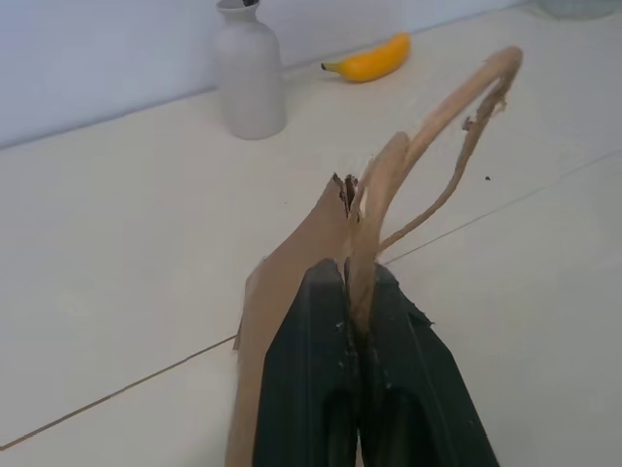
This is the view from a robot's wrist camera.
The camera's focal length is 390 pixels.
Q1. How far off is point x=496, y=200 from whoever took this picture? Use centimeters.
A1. 35.6

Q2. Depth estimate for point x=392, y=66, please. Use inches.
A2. 21.7

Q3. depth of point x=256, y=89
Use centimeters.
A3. 42.7

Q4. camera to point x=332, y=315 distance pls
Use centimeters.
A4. 6.8

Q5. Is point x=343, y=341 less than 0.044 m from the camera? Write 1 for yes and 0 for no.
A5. 0

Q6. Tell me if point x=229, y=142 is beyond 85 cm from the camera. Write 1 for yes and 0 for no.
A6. 0

